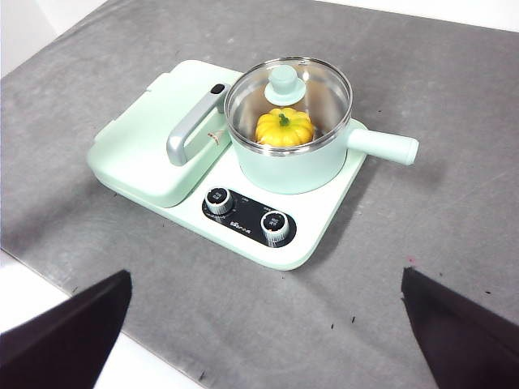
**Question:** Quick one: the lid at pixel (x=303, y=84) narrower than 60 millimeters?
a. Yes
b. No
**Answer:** b

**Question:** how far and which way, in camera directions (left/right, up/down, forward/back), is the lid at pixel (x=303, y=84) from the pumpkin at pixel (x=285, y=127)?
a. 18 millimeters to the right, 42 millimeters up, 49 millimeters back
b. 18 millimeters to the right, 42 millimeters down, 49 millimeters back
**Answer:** a

